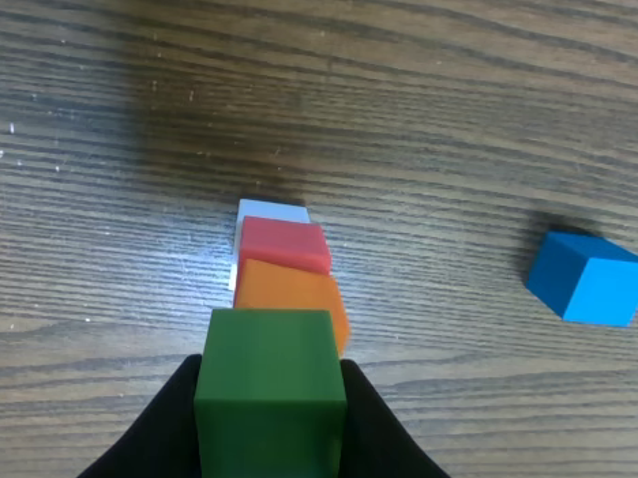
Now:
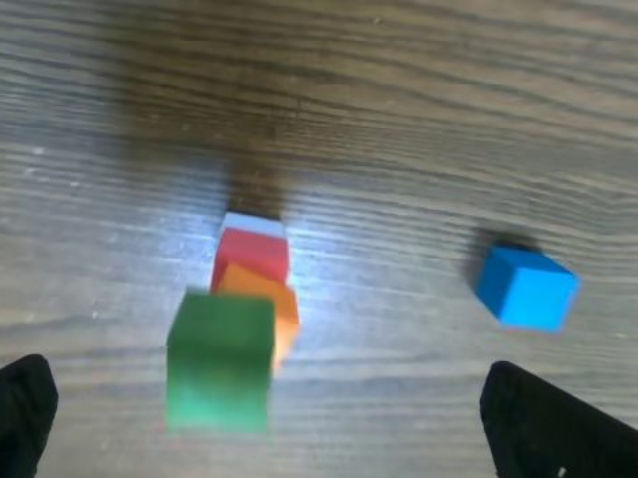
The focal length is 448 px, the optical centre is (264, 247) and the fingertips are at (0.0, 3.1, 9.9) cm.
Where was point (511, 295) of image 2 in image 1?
[579, 288]
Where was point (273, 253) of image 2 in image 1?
[307, 247]
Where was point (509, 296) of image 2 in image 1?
[577, 289]
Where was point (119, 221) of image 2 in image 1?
[113, 211]
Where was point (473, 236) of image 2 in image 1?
[526, 220]
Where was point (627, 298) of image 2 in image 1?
out of view
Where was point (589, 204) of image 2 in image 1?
out of view
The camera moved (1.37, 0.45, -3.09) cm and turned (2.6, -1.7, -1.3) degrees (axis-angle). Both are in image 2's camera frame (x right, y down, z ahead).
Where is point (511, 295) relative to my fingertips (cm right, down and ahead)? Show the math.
Match in image 1: (579, 288)
Lens distortion: small
With the camera's turn undone = (579, 288) rotated by (-2.6, 1.7, 1.3) degrees = (600, 317)
Parallax in x = 600 - 511 = 89 px
Pixels from centre = 600 - 264 = 336 px
Depth = (focal length × move right - pixels from centre × move ahead) / parallax = (448 × 1.37 - 336 × (-3.09)) / 89 = (613.76 - (-1038.24)) / 89 = 1652 / 89 = 18.6 cm
Right of the camera = (x - centre x) × depth / focal length = (511 - 264) × 18.6 / 448 = 10.3 cm
Down from the camera = (y - centre y) × depth / focal length = (295 - 247) × 18.6 / 448 = 2.0 cm
From the fingertips = (right, down, depth) - fingertips = (10.3, 2.0, 18.6) - (0.0, 3.1, 9.9) = (10.3, -1.1, 8.7) cm
Between the fingers? no
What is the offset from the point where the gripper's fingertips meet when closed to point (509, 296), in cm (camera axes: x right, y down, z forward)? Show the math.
Match in image 1: (577, 289)
Lens distortion: small
With the camera's turn undone = (577, 289) rotated by (-2.6, 1.7, 1.3) degrees = (598, 318)
Parallax in x = 598 - 509 = 89 px
Pixels from centre = 598 - 264 = 334 px
Depth = (focal length × move right - pixels from centre × move ahead) / parallax = (448 × 1.37 - 334 × (-3.09)) / 89 = (613.76 - (-1032.06)) / 89 = 1645.82 / 89 = 18.5 cm
Right of the camera = (x - centre x) × depth / focal length = (509 - 264) × 18.5 / 448 = 10.1 cm
Down from the camera = (y - centre y) × depth / focal length = (296 - 247) × 18.5 / 448 = 2.0 cm
From the fingertips = (right, down, depth) - fingertips = (10.1, 2.0, 18.5) - (0.0, 3.1, 9.9) = (10.1, -1.1, 8.6) cm
Between the fingers? no
